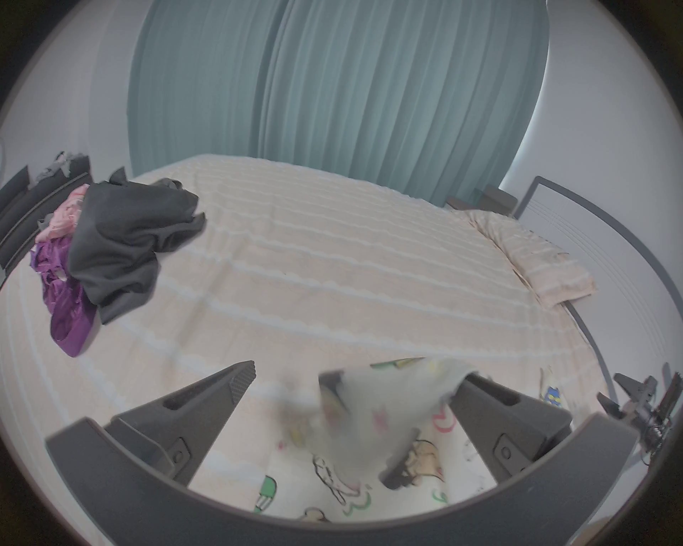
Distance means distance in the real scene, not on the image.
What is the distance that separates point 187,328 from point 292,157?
49.62 inches

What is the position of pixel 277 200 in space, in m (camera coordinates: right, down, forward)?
(-0.170, -0.198, 0.469)

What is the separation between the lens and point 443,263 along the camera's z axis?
16.18 inches

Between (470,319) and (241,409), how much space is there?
0.36 m

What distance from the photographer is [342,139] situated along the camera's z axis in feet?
3.29

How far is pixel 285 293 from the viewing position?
0.794 feet

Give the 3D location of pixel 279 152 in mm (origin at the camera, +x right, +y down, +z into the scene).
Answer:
(-406, -813, 1075)

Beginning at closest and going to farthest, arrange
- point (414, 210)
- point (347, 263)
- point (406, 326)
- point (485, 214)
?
1. point (406, 326)
2. point (347, 263)
3. point (414, 210)
4. point (485, 214)

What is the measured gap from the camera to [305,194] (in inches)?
21.45

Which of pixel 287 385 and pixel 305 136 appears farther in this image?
pixel 305 136

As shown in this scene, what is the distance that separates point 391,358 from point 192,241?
14.40 inches

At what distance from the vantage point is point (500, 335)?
26.7cm

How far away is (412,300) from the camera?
0.29m

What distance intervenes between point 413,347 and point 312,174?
2.676ft

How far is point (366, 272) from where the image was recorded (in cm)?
31.6

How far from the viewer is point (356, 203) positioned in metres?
0.59

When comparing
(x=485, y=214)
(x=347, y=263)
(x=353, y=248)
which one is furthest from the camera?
(x=485, y=214)

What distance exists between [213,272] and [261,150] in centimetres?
119.1

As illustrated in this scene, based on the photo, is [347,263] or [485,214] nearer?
[347,263]

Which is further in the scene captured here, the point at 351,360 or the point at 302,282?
the point at 302,282

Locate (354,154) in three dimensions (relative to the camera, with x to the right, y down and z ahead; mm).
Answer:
(91, -756, 1057)

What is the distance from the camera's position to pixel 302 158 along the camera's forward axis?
1097 mm

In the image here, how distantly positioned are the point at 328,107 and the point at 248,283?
1.20m
